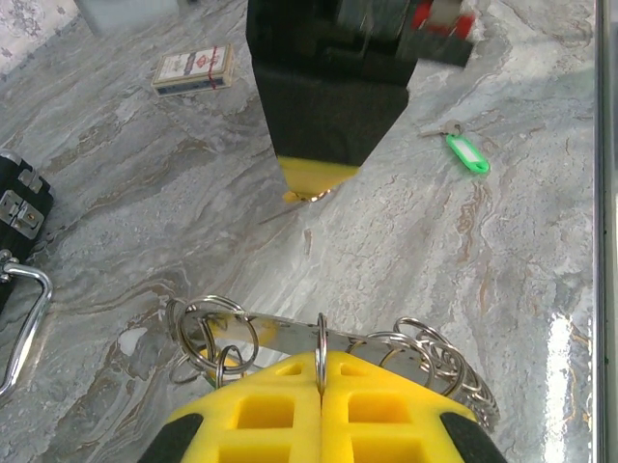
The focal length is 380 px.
**Question:** Euclidean distance, fingertips → the card box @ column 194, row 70, in cm? Use a full sentence.
**Answer:** The distance from the fingertips to the card box is 42.0 cm.

**Question:** What is the projected distance from the fingertips to the green-headed key along the approach direction, in cm? Use a full sentence.
**Answer:** Projected onto the approach axis, the distance from the fingertips to the green-headed key comes to 23.9 cm.

**Question:** The green-headed key sideways from the fingers: how far, in cm? Use a full sentence.
**Answer:** Lining my fingers up with the green-headed key takes a sideways move of 12.1 cm to the right.

